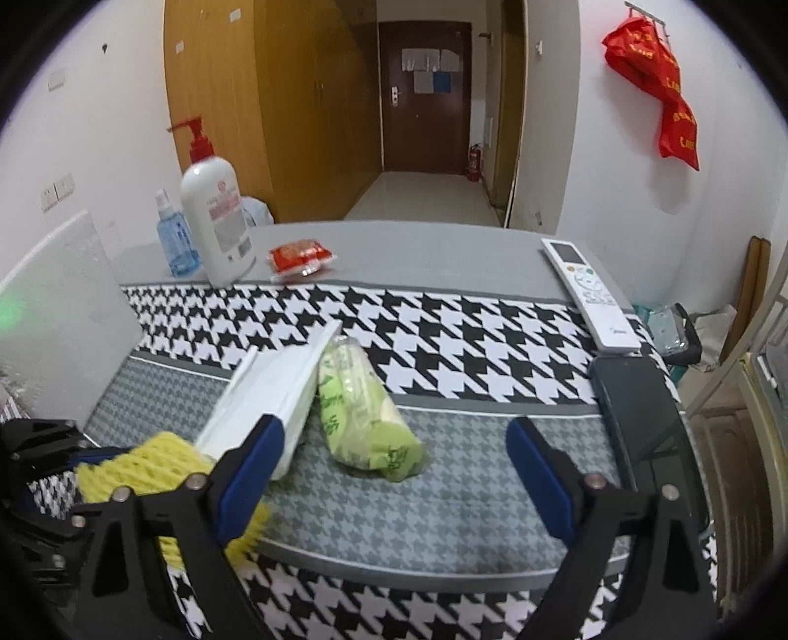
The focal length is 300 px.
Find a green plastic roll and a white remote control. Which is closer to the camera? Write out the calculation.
Green plastic roll: pixel (367, 418), depth: about 14.9 cm
White remote control: pixel (589, 292), depth: about 25.0 cm
Comparison: 14.9 < 25.0
Answer: green plastic roll
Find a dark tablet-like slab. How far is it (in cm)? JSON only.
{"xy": [635, 408], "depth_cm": 16.5}
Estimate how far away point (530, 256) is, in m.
0.336
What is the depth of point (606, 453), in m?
0.156
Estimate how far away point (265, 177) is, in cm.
119.1
